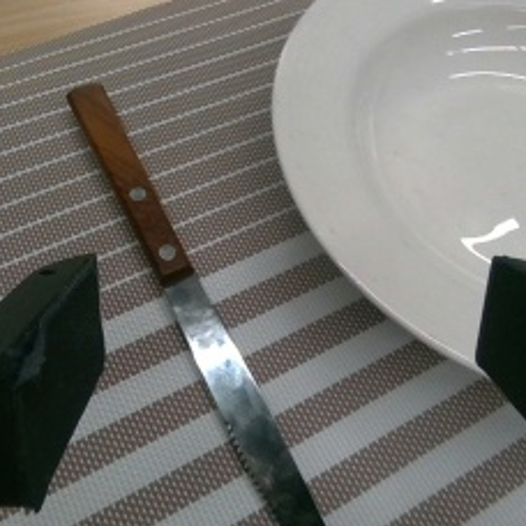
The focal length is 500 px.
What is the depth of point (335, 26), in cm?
20.2
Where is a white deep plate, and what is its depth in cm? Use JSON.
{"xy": [499, 125], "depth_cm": 21.9}
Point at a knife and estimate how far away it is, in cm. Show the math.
Pixel: (252, 425)
Endpoints: (184, 330), (217, 314)
Size in pixels = √((217 − 184)² + (330 − 314)²) = 37 px
True size ≈ 1.3 cm
Distance from the camera = focal length × true size / size in pixels = 500 × 1.3 / 37 = 17.6 cm
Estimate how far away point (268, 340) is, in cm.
17.9
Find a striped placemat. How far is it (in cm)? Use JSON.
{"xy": [432, 471], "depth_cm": 16.2}
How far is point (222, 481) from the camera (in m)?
0.16
